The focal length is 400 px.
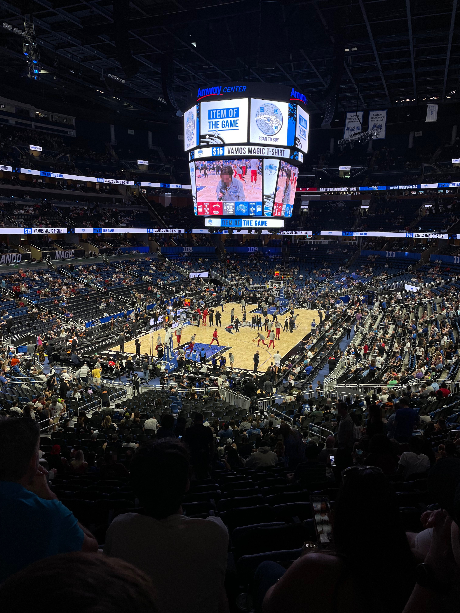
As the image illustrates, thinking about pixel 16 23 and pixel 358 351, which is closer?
pixel 358 351

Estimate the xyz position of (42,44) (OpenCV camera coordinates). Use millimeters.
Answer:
(-12963, -18107, 27969)

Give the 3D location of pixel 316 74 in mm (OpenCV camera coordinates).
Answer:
(7206, -19274, 33531)

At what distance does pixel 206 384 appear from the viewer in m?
19.1

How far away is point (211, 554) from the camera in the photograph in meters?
1.81

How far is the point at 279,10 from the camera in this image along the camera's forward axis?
21.0m

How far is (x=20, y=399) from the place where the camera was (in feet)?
46.2

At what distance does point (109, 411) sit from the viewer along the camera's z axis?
13.5 metres

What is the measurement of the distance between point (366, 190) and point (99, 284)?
36897 millimetres

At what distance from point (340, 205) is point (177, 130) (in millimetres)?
25643

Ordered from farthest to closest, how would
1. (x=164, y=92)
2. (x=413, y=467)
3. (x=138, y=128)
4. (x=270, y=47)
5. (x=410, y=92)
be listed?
(x=138, y=128) > (x=410, y=92) > (x=164, y=92) > (x=270, y=47) > (x=413, y=467)

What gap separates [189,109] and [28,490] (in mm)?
24757

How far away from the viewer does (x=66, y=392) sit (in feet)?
50.8

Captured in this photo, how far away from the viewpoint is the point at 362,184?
54.2 m

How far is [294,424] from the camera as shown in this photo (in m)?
11.7

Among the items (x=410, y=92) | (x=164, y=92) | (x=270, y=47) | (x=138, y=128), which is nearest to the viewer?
(x=270, y=47)

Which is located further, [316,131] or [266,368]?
[316,131]

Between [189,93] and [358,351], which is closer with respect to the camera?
[358,351]

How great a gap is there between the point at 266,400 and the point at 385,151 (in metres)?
50.4

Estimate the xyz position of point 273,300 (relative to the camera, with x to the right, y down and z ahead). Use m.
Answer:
(4.26, -0.54, 39.44)

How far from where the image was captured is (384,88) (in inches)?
1468

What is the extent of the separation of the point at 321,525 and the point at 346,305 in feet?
116

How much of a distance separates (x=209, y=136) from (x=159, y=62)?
13.1 metres
